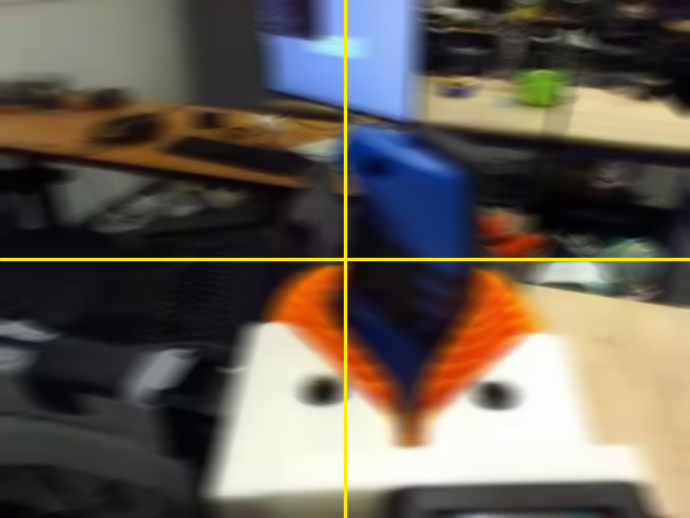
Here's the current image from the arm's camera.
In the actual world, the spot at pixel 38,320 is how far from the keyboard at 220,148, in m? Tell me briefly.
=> ~0.76 m
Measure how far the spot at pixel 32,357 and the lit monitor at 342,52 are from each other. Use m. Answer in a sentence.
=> My estimate is 1.46 m.
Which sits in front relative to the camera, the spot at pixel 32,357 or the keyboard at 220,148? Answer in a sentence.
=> Pretty sure it's the spot at pixel 32,357.
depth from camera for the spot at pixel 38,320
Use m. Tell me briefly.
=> Somewhere near 1.59 m.
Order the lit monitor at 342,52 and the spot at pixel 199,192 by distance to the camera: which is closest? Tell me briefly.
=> the lit monitor at 342,52
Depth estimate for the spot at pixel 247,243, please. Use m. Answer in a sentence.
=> It's about 1.01 m away.
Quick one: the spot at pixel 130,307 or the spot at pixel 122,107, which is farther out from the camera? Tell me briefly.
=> The spot at pixel 122,107, I'd say.
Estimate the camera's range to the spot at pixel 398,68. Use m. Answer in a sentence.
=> The camera is 1.53 m from the spot at pixel 398,68.
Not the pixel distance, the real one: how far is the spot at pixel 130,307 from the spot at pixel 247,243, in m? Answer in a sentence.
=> It's about 0.24 m.
